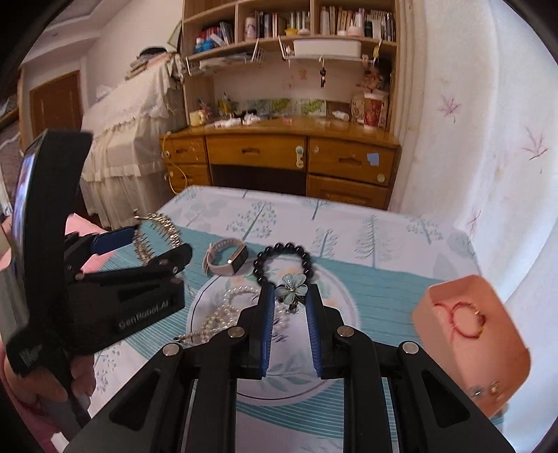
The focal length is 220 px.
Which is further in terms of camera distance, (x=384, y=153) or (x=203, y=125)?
(x=203, y=125)

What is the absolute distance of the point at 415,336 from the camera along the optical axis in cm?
20.4

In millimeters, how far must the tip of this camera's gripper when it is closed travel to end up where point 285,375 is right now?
112

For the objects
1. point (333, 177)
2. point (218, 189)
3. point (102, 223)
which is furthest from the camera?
point (102, 223)

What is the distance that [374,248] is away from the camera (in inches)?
12.77

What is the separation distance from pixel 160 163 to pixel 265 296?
1.42 meters

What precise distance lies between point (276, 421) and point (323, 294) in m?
0.16

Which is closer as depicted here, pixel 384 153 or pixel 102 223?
pixel 384 153

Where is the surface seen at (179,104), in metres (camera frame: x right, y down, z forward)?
(-0.710, -0.890, 1.121)

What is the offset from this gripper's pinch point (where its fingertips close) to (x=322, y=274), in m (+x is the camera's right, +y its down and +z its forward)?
(0.048, 0.013, 0.156)

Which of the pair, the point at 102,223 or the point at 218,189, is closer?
the point at 218,189

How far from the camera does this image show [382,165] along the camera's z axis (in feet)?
2.45

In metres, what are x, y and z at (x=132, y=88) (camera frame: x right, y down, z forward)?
(-1.056, -1.020, 0.930)

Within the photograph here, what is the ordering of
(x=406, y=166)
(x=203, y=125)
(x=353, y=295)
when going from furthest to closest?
(x=203, y=125)
(x=406, y=166)
(x=353, y=295)

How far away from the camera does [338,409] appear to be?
150mm

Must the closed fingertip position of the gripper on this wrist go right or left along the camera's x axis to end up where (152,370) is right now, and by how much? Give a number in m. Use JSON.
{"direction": "left", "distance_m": 0.043}

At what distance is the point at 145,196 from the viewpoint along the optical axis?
1.18m

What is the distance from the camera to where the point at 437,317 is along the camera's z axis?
179 mm

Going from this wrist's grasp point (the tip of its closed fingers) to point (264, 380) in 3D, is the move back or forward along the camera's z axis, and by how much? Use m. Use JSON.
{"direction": "forward", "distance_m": 0.048}

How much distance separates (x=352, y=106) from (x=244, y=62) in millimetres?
694

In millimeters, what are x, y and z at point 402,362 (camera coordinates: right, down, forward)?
(37, 40, 53)

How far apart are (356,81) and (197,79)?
107.3 centimetres

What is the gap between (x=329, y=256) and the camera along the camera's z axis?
31.2cm

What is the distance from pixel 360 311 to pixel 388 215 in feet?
0.76

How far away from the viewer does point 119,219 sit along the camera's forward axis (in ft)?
4.51

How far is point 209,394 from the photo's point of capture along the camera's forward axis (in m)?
0.04

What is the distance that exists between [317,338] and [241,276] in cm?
22.2
